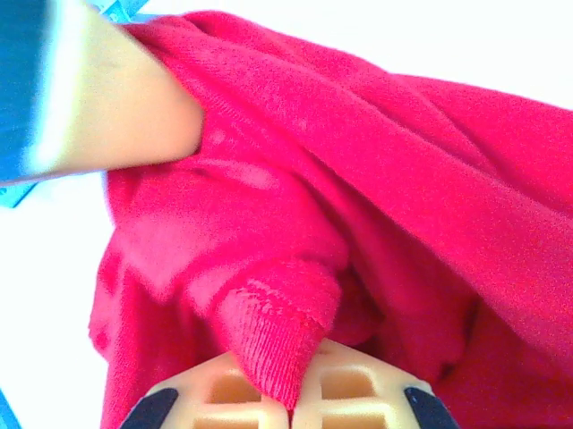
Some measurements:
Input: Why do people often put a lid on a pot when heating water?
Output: A lid traps heat and steam, so the water boils faster.
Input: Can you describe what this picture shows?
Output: A bunched-up, bright pinkish-red cloth lies on a white surface, with pale gripper fingers at the bottom pinching part of it and another blurry pale and blue object reaching in from the left.
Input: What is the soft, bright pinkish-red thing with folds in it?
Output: It is a piece of fabric, possibly a garment.
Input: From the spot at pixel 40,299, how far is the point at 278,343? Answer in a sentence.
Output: My estimate is 34.9cm.
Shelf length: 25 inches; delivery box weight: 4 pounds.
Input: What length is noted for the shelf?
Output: The shelf's length is noted as 25 inches.
